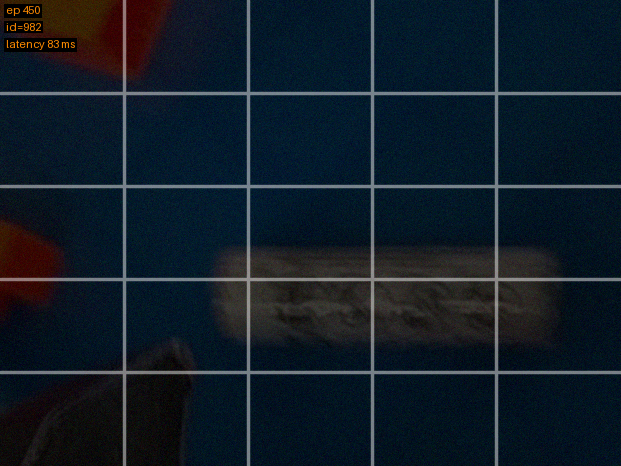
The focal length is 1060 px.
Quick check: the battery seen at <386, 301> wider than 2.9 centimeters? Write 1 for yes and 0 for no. 0
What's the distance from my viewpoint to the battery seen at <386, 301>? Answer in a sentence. It's about 14.3 centimeters away.
